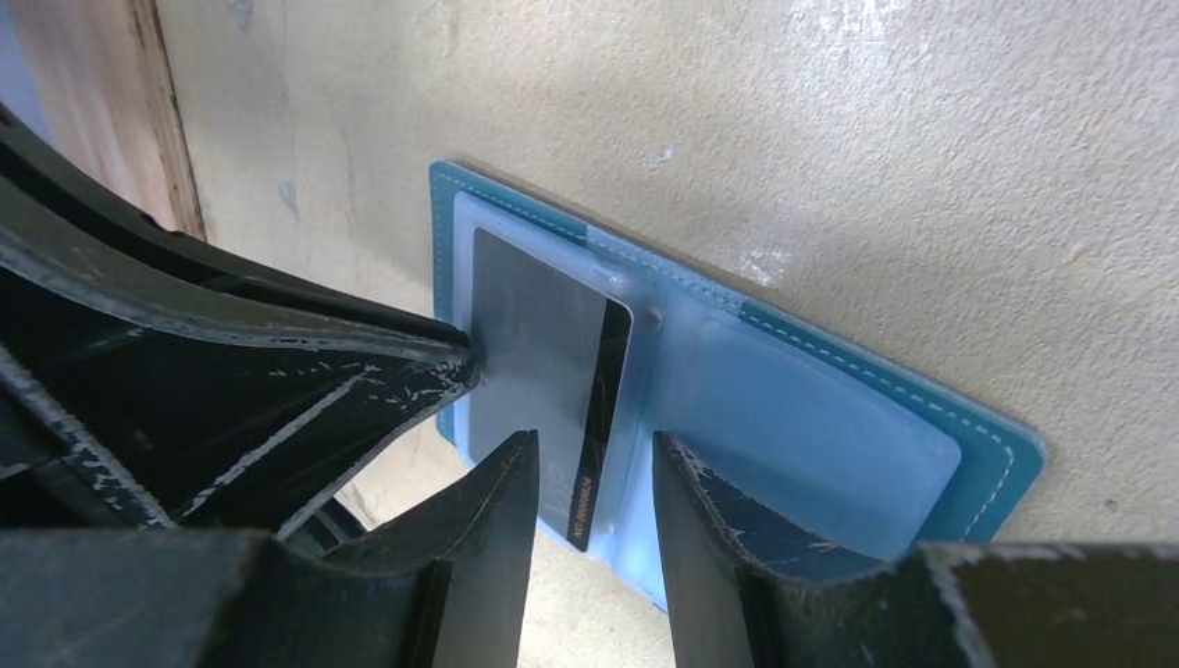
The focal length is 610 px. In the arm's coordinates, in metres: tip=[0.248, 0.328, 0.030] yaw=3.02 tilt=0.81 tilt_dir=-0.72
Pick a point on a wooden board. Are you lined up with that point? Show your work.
Wooden board: pixel (92, 41)
Spot straight below the gripper: (619, 433)
Offset right in the picture ≈ -0.334 m
Offset up in the picture ≈ 0.106 m
Picture right, in the arm's axes = (cos(yaw), sin(yaw)) = (cos(3.02), sin(3.02)) = (-0.993, 0.121)
Picture up, in the arm's axes = (-sin(yaw), cos(yaw)) = (-0.121, -0.993)
Move = offset right × picture right + offset up × picture up = -0.334 × (-0.993, 0.121) + 0.106 × (-0.121, -0.993) = (0.319, -0.146) m
New position = tip + move = (0.248, 0.328) + (0.319, -0.146) = (0.567, 0.182) m
Distance to move = √(0.319² + (-0.146)²) = 0.351 m
Lined up (within 0.02 m)? 0.351 ≥ 0.02, so no
